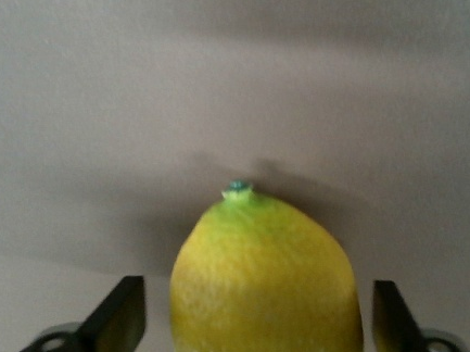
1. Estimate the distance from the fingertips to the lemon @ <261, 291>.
It's 0.057 m.
